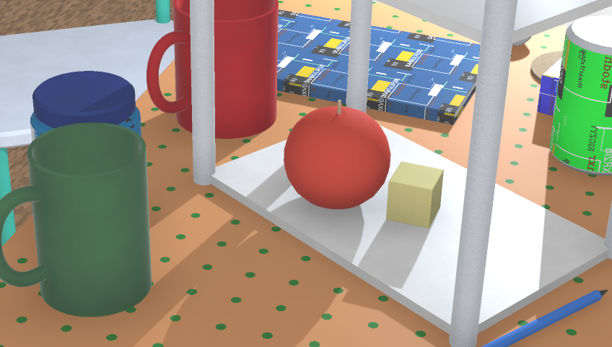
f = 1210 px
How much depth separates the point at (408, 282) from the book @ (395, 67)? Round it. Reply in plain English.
It's 12in farther away.
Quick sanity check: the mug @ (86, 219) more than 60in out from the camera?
no
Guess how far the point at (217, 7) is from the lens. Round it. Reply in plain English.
The depth is 41in.
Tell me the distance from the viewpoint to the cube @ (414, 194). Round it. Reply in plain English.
Looks like 34in.
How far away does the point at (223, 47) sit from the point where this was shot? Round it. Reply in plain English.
Its depth is about 38in.
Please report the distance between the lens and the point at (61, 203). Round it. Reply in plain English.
29in from the camera.
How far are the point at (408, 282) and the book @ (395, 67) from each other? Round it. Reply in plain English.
Around 13in, point to point.
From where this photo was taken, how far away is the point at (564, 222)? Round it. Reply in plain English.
The camera is 35in from the point at (564, 222).
